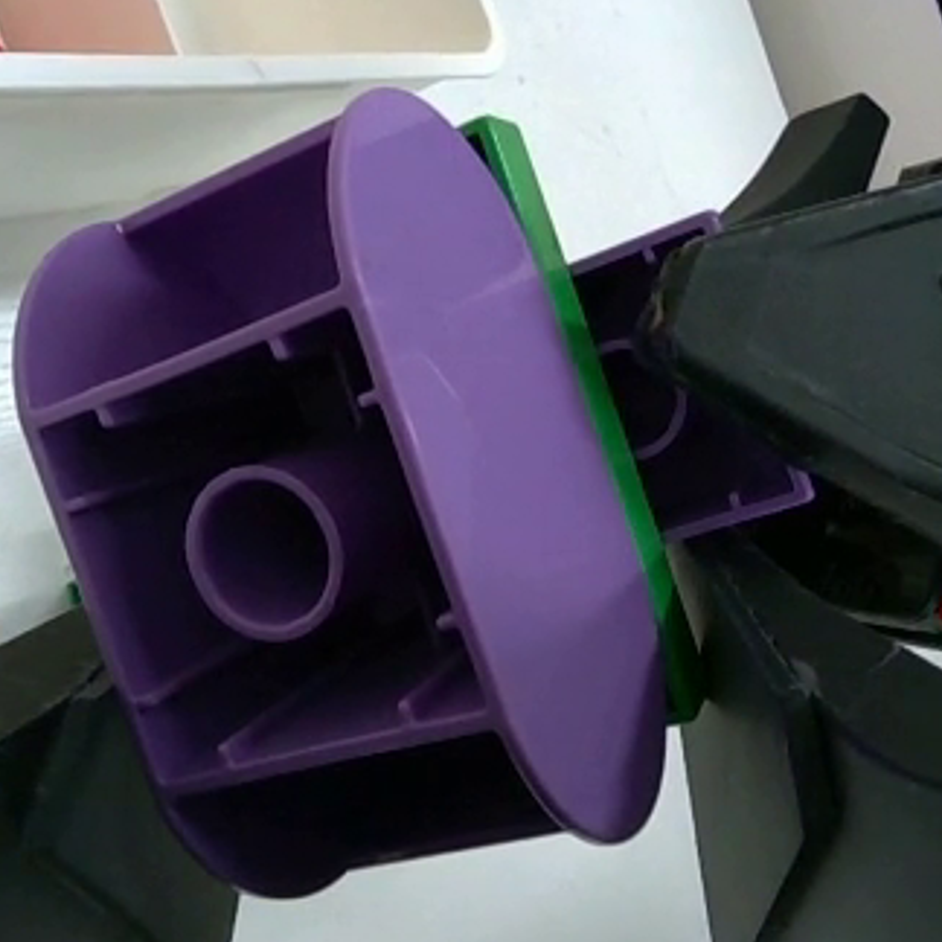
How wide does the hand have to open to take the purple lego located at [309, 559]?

~4.5 cm

